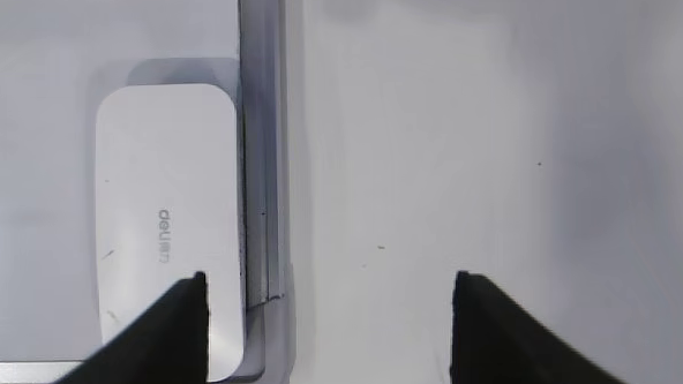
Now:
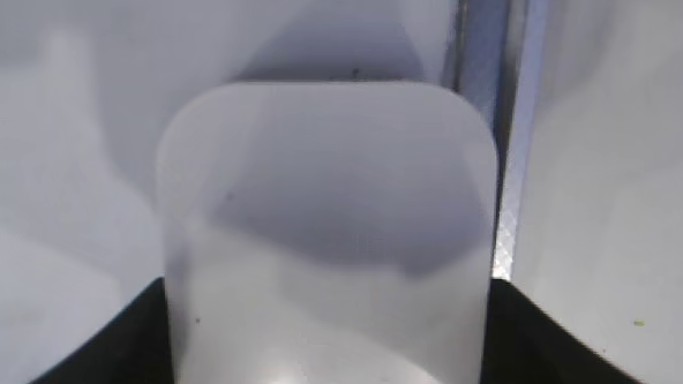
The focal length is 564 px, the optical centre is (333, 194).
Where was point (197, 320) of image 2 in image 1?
[106, 180]
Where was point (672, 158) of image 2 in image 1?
[372, 147]
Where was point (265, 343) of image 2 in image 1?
[137, 190]
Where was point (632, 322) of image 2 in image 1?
[374, 246]
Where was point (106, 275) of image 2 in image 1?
[80, 198]
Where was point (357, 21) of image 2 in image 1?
[201, 76]
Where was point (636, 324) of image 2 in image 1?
[377, 248]
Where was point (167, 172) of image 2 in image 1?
[103, 116]
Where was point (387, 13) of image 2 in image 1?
[213, 72]
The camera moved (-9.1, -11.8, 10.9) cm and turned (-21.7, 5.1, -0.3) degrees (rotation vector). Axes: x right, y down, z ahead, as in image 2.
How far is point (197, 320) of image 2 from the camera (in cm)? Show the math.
Same point in image 1: (106, 180)
Lens distortion: small
With the camera's turn undone = (106, 180) rotated by (21.7, -5.1, 0.3) degrees = (22, -54)
Disparity in y = -54 - 320 = -374 px
Pixels from centre = -54 - 194 = -248 px
Depth = (focal length × move down - pixels from centre × move ahead) / disparity = (564 × (-11.8) - (-248) × 10.9) / (-374) = (-6655.2 - (-2703.2)) / (-374) = -3952 / (-374) = 10.6 cm
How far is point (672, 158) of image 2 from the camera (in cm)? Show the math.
Same point in image 1: (372, 147)
Lens distortion: small
With the camera's turn undone = (372, 147) rotated by (21.7, -5.1, 0.3) degrees = (324, -86)
Disparity in x = 324 - 672 = -348 px
Pixels from centre = 324 - 333 = -9 px
Depth = (focal length × move right - pixels from centre × move ahead) / disparity = (564 × (-9.1) - (-9) × 10.9) / (-348) = (-5132.4 - (-98.1)) / (-348) = -5034.3 / (-348) = 14.5 cm
